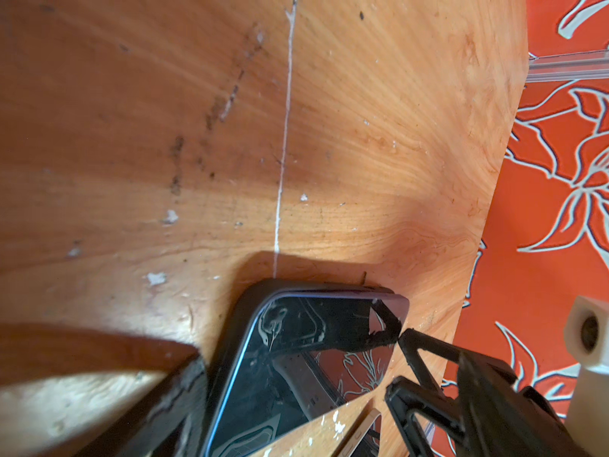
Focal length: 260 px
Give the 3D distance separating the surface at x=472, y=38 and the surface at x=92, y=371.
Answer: About 31.9 cm.
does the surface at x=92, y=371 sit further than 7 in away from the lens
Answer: No.
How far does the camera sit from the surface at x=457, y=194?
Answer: About 29.6 cm.
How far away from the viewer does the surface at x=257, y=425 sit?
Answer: About 11.8 cm.
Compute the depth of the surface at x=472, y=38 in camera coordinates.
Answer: About 21.4 cm.
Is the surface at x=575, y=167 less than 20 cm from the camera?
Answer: No.
